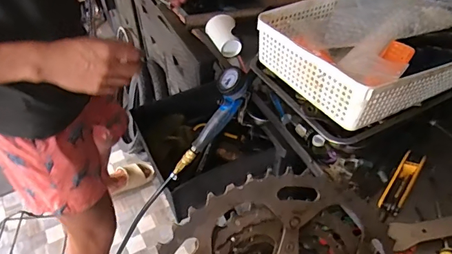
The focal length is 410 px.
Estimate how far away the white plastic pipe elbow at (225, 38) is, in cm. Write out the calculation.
Edge pixels: (212, 17), (239, 53)
True span across the line of sight ≈ 10.9 cm
Span in the image = sqrt((239 - 212)^2 + (53 - 17)^2) = 45 px
Distance from the camera = focal length * true span / span in the image = 410 * 10.9 / 45 = 99.3 cm
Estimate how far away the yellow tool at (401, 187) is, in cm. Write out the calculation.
Edge pixels: (424, 155), (390, 214)
True span across the line of sight ≈ 11.6 cm
Span in the image = sqrt((424 - 390)^2 + (214 - 155)^2) = 68 px
Distance from the camera = focal length * true span / span in the image = 410 * 11.6 / 68 = 69.9 cm
